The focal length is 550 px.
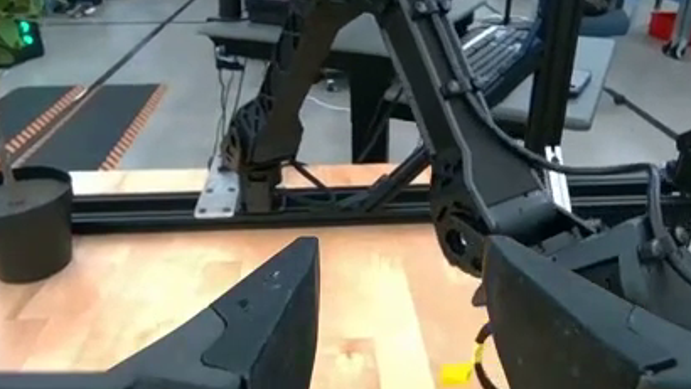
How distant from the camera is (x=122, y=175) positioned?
0.824 meters

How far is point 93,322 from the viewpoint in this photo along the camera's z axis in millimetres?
563

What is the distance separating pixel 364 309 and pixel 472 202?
256 mm

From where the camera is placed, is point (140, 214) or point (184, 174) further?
point (184, 174)

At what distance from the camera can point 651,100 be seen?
11.740ft

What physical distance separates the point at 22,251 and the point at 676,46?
5273mm

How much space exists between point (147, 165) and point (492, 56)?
2.129 m

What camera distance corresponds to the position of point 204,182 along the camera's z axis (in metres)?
0.772

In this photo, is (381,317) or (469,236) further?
(381,317)

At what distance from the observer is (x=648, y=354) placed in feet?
0.201

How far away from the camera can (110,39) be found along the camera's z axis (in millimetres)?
5030

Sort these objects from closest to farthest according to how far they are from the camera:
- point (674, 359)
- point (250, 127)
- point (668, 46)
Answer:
1. point (674, 359)
2. point (250, 127)
3. point (668, 46)

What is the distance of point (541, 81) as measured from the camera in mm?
649

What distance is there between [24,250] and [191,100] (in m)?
3.158

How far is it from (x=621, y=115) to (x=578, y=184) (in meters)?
2.964

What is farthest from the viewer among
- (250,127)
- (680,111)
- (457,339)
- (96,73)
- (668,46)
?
(668,46)

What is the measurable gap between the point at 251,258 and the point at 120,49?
468.6 cm

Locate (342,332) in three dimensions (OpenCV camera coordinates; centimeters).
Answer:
(-0.3, 13.7, 54.8)

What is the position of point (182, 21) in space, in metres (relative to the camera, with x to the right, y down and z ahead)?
(-1.651, -1.764, 5.478)

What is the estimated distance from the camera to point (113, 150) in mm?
2887

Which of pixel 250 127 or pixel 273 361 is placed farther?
pixel 250 127

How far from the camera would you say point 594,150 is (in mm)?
2898

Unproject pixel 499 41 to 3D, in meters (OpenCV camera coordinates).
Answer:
(0.334, -0.334, 1.167)
